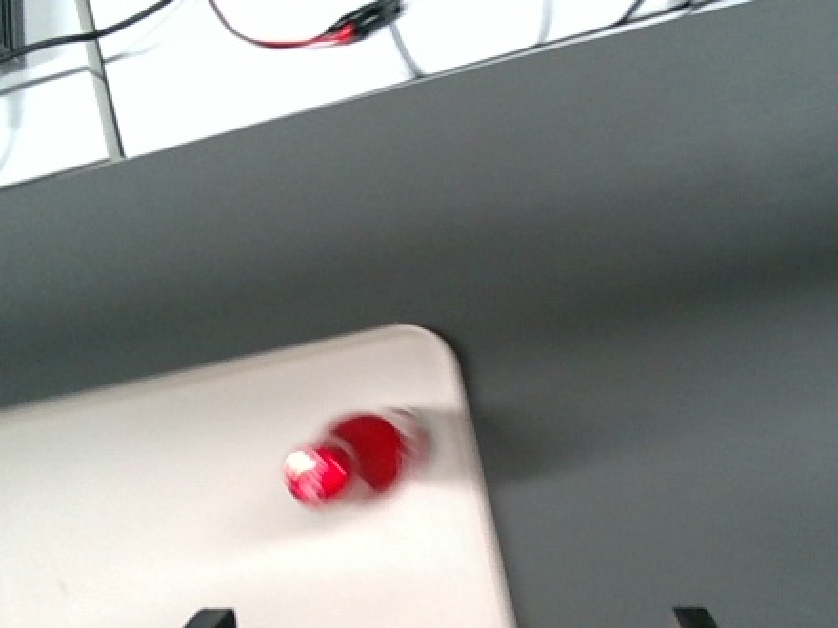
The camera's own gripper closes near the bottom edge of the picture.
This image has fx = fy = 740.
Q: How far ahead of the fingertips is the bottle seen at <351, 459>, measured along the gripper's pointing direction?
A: Close to 0.253 m.
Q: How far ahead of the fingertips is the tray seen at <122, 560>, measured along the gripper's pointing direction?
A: Close to 0.336 m.
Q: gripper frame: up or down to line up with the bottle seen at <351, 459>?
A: Move the gripper down.
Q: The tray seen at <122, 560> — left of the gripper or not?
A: yes
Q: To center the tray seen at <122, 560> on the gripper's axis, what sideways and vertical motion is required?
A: It's 0.248 m left and 0.123 m down.
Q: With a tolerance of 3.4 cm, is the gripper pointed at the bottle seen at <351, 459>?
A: no
